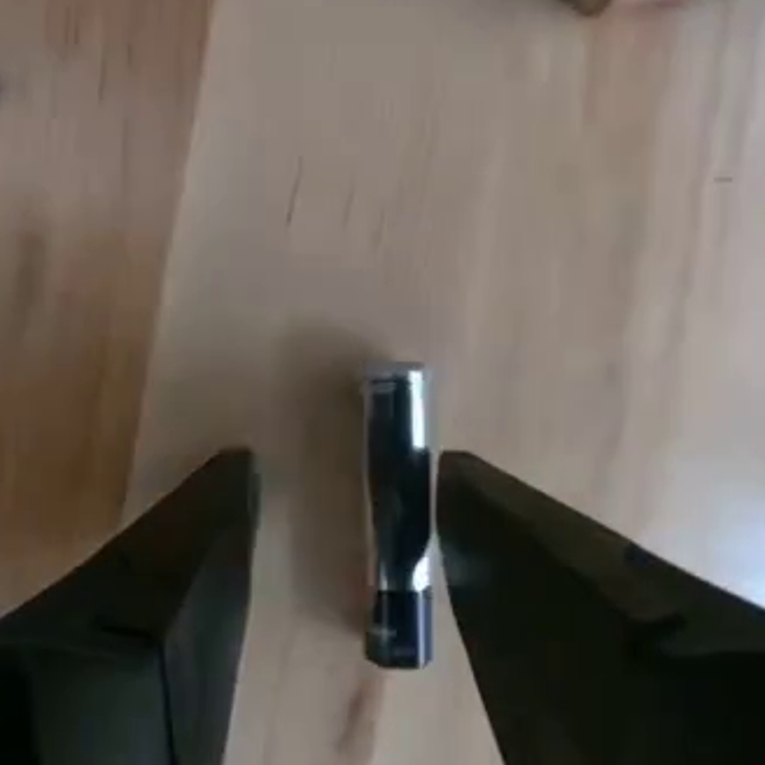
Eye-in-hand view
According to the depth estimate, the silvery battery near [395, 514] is 9.4 centimetres from the camera.
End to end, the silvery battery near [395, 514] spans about 3.8 centimetres.
